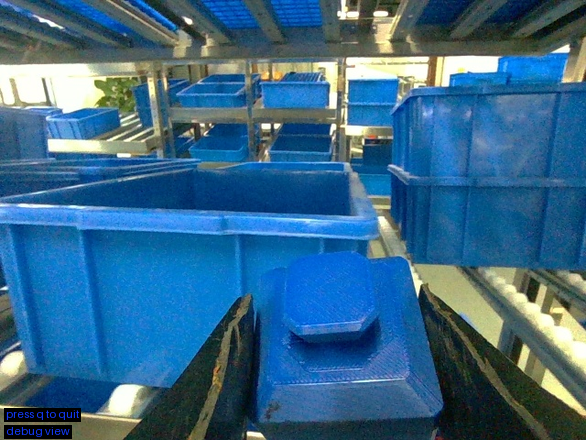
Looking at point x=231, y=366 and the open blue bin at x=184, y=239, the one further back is the open blue bin at x=184, y=239.
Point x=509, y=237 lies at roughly 66.8 centimetres from the camera.
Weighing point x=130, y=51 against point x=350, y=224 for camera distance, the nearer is point x=350, y=224.
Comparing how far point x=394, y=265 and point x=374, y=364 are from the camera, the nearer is point x=374, y=364.
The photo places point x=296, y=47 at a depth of 98.4 centimetres.
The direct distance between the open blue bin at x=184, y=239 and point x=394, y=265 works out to 22.7 centimetres.
